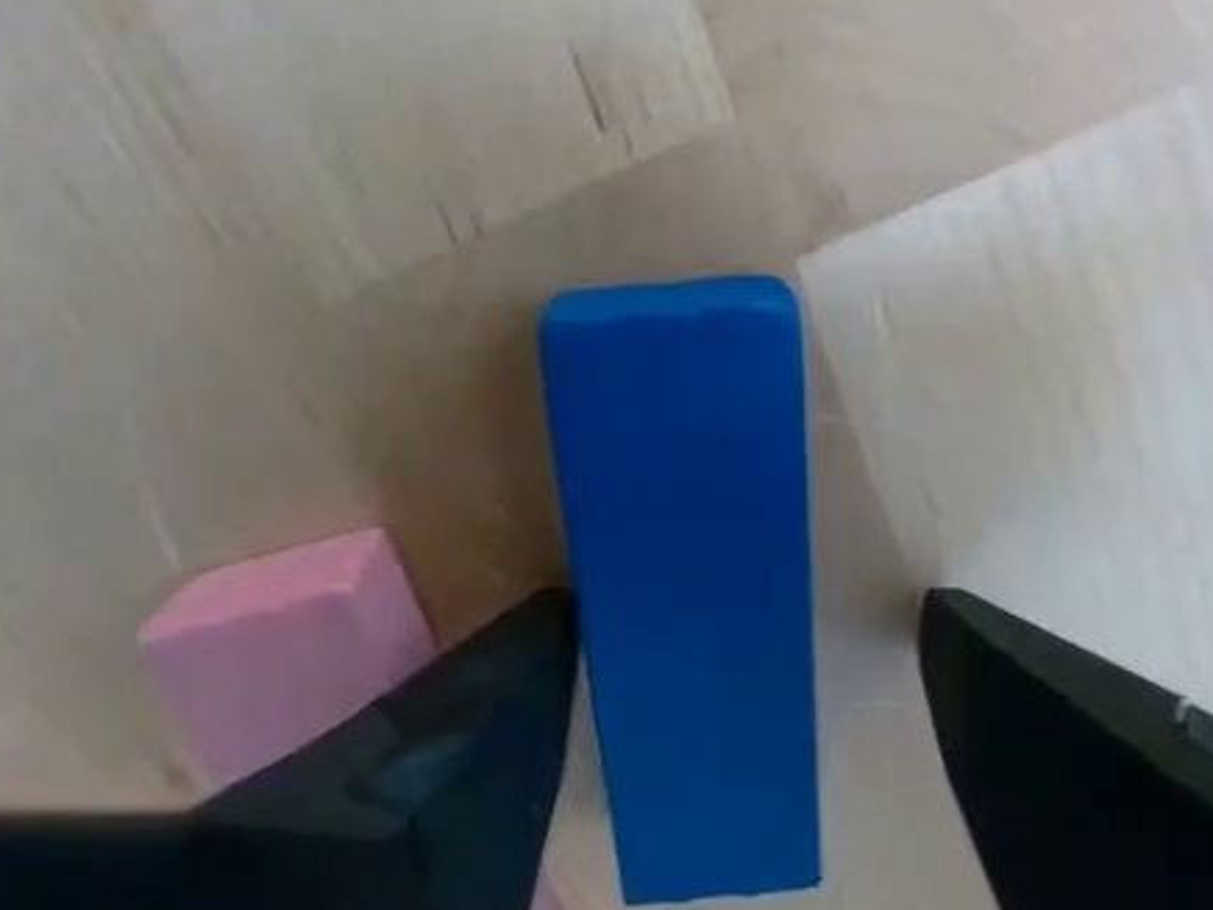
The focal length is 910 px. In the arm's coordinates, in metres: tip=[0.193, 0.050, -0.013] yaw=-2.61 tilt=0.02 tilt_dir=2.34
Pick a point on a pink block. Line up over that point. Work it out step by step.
Pink block: pixel (282, 655)
Spot straight below the gripper: (754, 636)
Gap right in the picture: about -0.051 m
Gap up in the picture: about 0.007 m, after correcting for the viewing angle (in raw pixels, the point is below the landing spot)
Picture right, in the arm's axes = (cos(yaw), sin(yaw)) = (cos(-2.61), sin(-2.61)) = (-0.862, -0.507)
Picture up, in the arm's axes = (-sin(yaw), cos(yaw)) = (0.507, -0.862)
Move = gap right * picture right + gap up * picture up = -0.051 * (-0.862, -0.507) + 0.007 * (0.507, -0.862) = (0.048, 0.020) m
Target = tip + move = (0.193, 0.050) + (0.048, 0.020) = (0.241, 0.070) m
Length of the move = sqrt(0.048^2 + 0.020^2) = 0.052 m
Lined up already (within 0.02 m)? 0.052 >= 0.02, so no
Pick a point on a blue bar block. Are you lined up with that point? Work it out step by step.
Blue bar block: pixel (677, 569)
Spot straight below the gripper: (754, 636)
Gap right in the picture: about -0.010 m
Gap up in the picture: about 0.018 m
Picture right, in the arm's axes = (cos(yaw), sin(yaw)) = (cos(-2.61), sin(-2.61)) = (-0.862, -0.507)
Picture up, in the arm's axes = (-sin(yaw), cos(yaw)) = (0.507, -0.862)
Move = gap right * picture right + gap up * picture up = -0.010 * (-0.862, -0.507) + 0.018 * (0.507, -0.862) = (0.018, -0.010) m
Target = tip + move = (0.193, 0.050) + (0.018, -0.010) = (0.211, 0.040) m
Length of the move = sqrt(0.018^2 + (-0.010)^2) = 0.021 m
Lined up (within 0.02 m)? 0.021 >= 0.02, so no
